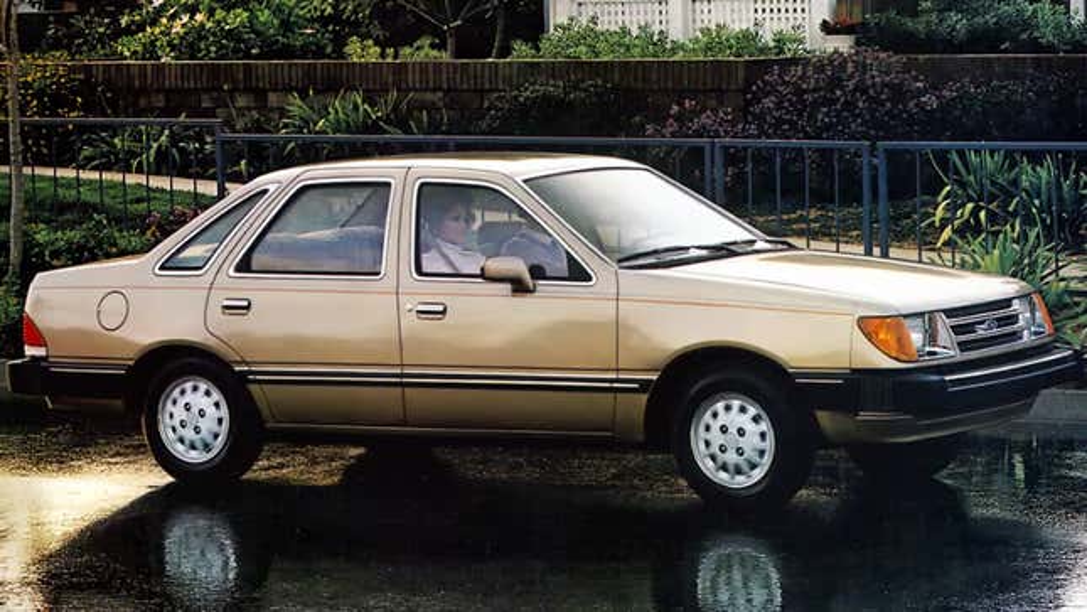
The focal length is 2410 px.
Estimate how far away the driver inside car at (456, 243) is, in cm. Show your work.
Edges: (453, 202), (453, 274)
Real size ≈ 32.1 cm
Size in pixels = 274 − 202 = 72 px
Depth = focal length × real size / size in pixels = 2410 × 32.1 / 72 = 1074.5 cm
